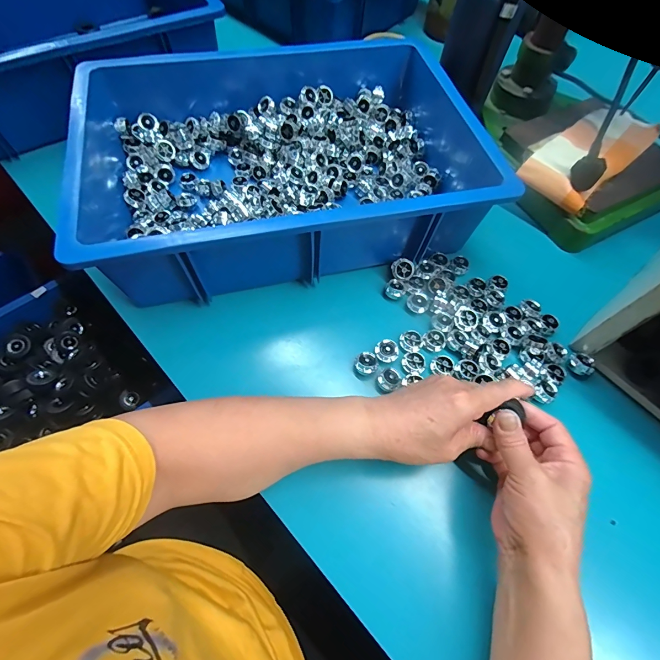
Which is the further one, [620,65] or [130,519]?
[620,65]

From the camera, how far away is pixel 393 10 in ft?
2.364

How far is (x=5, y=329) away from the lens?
0.578 metres

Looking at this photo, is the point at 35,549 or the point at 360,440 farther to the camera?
the point at 360,440

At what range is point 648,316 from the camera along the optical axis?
31.6cm

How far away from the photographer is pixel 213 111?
49.6 centimetres

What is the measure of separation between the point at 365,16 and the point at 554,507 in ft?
2.706

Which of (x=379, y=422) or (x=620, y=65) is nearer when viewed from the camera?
(x=379, y=422)

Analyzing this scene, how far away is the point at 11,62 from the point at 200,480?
580mm

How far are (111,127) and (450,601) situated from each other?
0.651 metres

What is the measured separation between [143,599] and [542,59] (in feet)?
2.560

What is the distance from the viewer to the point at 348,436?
27.7 centimetres

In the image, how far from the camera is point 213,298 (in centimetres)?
40.0

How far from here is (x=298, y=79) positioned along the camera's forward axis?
507 millimetres

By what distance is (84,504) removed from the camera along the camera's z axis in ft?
0.689

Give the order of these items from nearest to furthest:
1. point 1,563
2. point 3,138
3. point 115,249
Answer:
point 1,563 < point 115,249 < point 3,138

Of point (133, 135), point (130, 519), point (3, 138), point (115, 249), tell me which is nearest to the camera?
point (130, 519)

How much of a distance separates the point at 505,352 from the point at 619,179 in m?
0.315

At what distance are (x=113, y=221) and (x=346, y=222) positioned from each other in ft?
1.009

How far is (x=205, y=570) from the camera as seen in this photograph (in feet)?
1.270

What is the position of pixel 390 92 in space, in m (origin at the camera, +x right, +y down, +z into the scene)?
(0.095, -0.372, 0.546)

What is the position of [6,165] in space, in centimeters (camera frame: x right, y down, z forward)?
(-47.2, -24.0, 51.0)

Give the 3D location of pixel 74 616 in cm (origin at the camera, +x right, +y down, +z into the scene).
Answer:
(-13.8, 15.5, 18.9)
